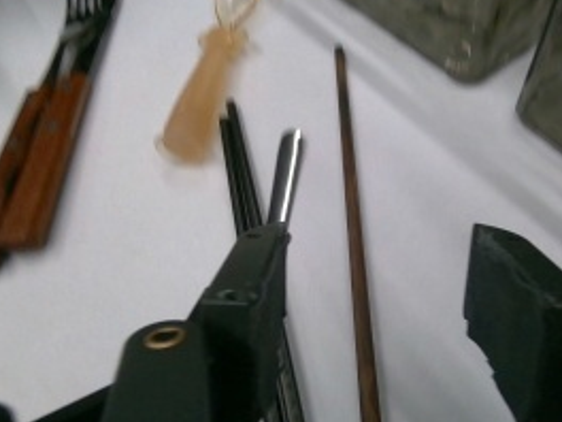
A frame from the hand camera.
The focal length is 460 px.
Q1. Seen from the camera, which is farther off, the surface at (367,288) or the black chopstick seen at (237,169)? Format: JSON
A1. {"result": "black chopstick seen at (237,169)"}

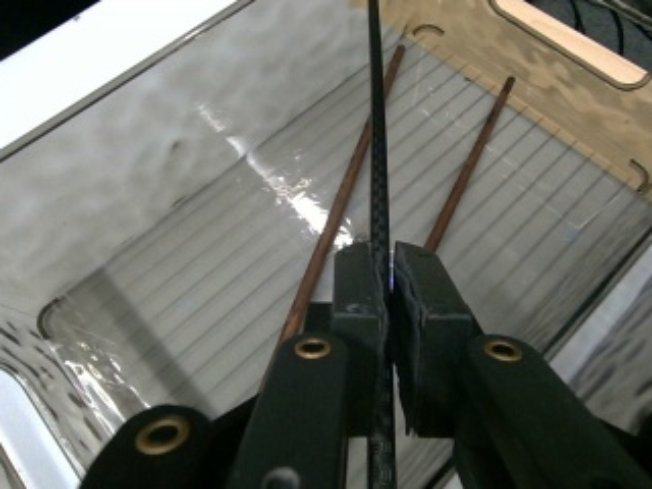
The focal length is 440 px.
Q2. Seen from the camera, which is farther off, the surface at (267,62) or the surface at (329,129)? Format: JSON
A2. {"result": "surface at (329,129)"}

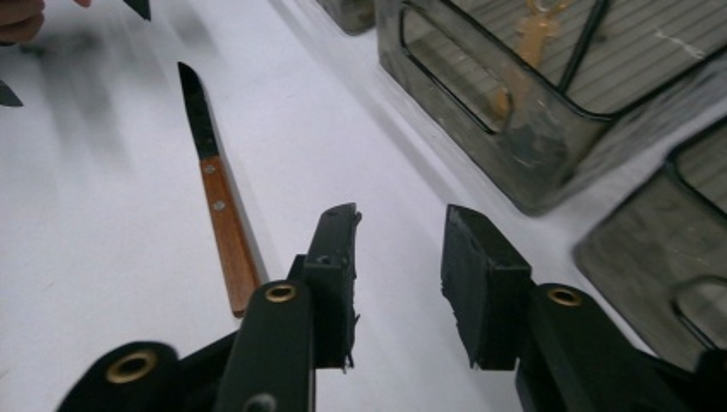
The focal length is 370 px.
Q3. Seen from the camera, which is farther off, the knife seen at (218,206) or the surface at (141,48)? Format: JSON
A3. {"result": "surface at (141,48)"}

